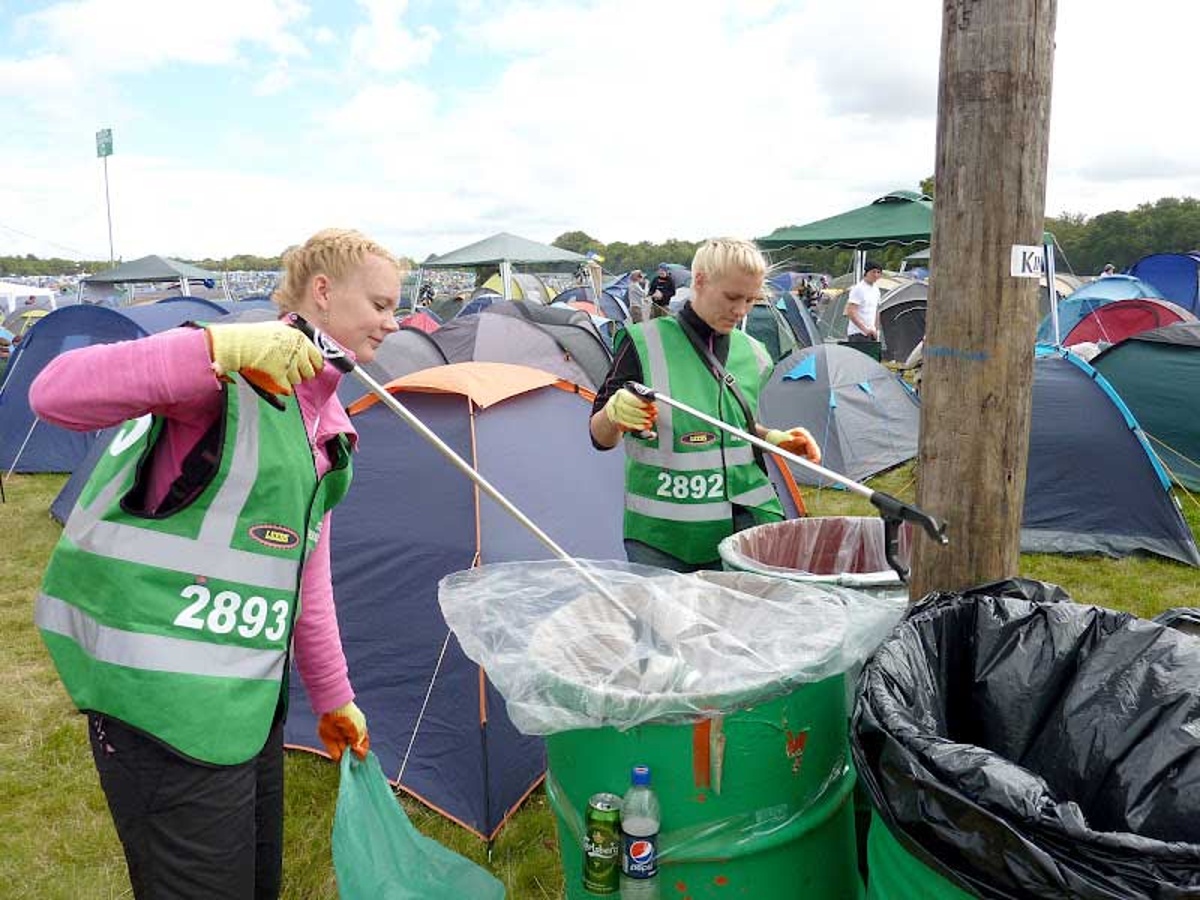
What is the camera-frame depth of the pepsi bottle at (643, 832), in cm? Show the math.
Edges: (640, 765), (640, 899)
True span across the view ≈ 22.7 cm
Apparent span = 899 - 765 = 134 px
Focal length ≈ 910 px
Depth = focal length × true span / apparent span = 910 × 22.7 / 134 = 154.2 cm
